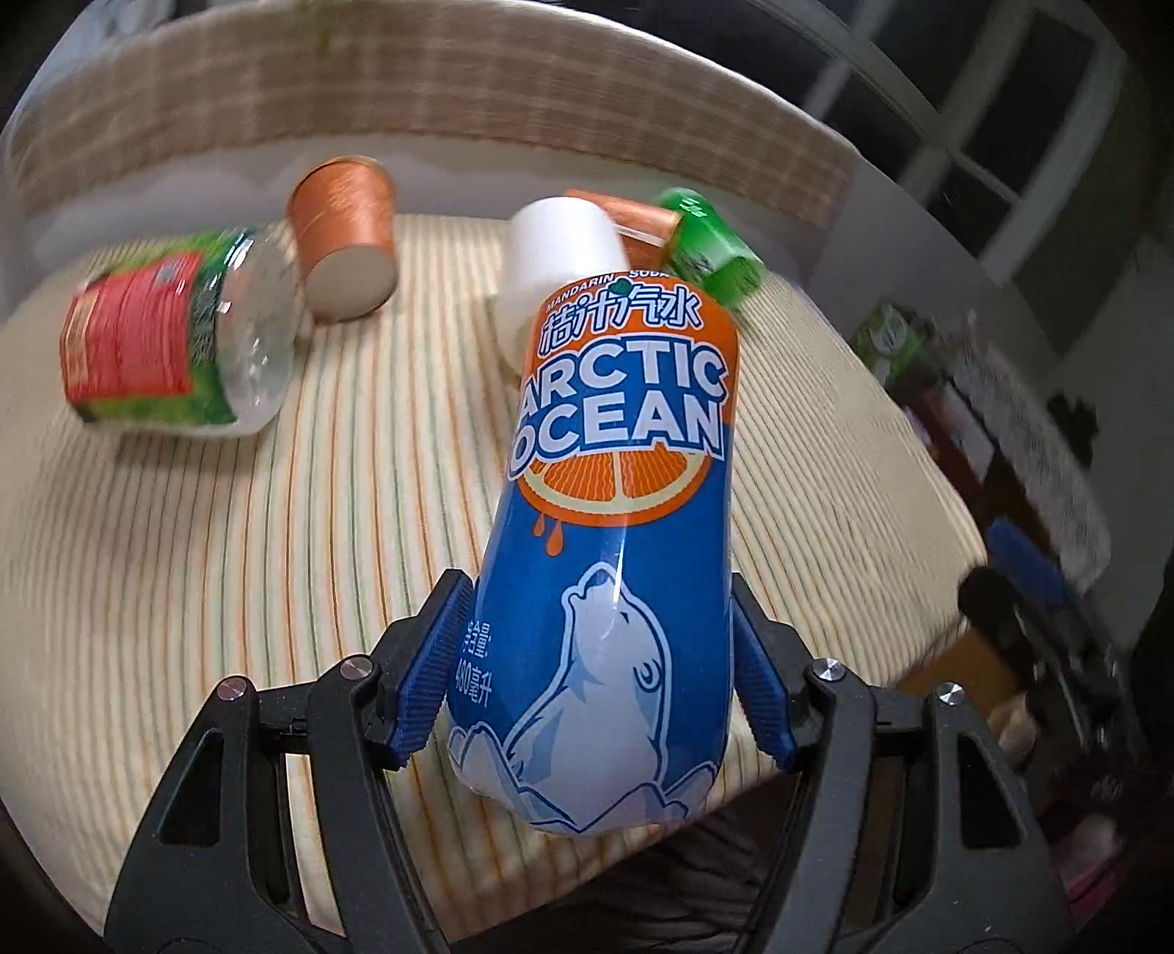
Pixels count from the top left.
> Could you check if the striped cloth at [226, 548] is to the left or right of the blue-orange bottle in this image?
Left.
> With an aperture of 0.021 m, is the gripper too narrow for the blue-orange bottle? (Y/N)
Y.
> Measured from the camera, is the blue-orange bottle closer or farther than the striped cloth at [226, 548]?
Closer.
